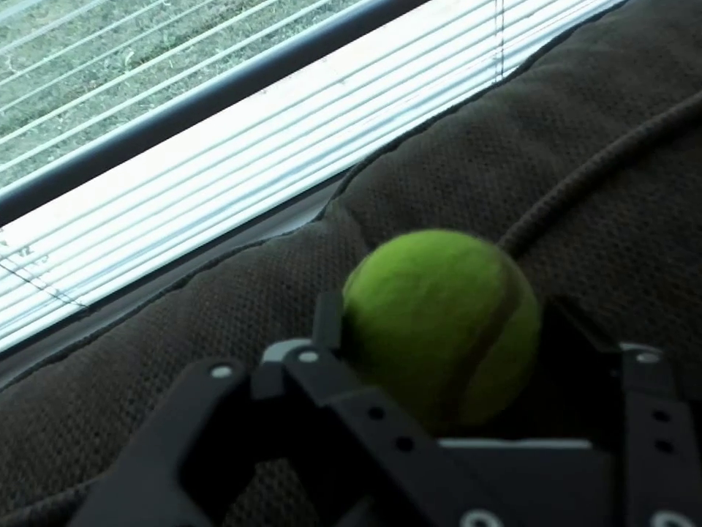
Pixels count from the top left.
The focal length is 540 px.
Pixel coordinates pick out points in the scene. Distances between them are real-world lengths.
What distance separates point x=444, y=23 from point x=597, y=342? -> 43.7 cm.
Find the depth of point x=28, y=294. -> 54.2 cm.
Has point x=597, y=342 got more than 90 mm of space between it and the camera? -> Yes.
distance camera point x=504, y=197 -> 19.4 cm.
